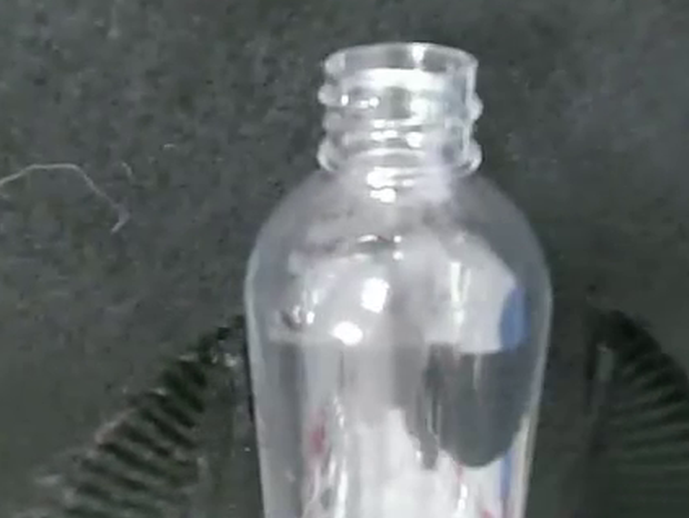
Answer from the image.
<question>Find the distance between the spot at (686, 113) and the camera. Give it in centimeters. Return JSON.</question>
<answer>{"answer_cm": 11.3}</answer>
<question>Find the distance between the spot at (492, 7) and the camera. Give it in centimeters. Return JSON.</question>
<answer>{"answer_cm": 10.7}</answer>
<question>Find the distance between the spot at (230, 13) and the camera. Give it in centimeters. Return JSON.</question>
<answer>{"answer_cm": 10.8}</answer>
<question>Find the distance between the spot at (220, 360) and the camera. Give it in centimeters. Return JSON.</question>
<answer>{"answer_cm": 11.1}</answer>
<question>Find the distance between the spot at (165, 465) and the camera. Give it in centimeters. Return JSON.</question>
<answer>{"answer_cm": 9.8}</answer>
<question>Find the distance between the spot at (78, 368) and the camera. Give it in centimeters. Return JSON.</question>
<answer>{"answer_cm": 13.3}</answer>
